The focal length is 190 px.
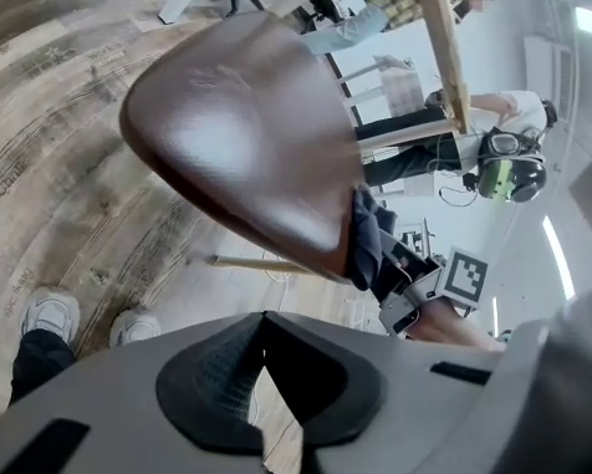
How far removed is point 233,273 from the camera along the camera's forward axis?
1.949ft

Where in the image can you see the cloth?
[367,241]

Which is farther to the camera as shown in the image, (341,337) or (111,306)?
(111,306)

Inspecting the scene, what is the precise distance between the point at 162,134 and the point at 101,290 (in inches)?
17.26

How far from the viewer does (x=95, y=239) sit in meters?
0.262

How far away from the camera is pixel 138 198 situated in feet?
1.133

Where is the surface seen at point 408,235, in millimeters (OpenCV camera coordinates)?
(2412, -3, 3832)

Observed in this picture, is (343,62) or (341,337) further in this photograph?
(343,62)

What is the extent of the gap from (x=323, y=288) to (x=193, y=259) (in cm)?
89.7

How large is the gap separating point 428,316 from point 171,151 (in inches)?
12.40

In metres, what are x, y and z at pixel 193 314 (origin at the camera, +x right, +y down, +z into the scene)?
(-0.283, 0.226, 0.462)

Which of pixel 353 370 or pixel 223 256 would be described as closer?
pixel 353 370

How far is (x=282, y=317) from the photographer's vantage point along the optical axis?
0.330ft

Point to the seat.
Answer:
[241,149]

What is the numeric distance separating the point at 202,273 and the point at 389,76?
1344 mm

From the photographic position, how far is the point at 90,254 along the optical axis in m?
0.252

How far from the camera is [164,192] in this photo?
40.3 centimetres

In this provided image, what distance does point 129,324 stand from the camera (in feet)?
0.951

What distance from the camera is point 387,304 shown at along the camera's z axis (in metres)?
0.258
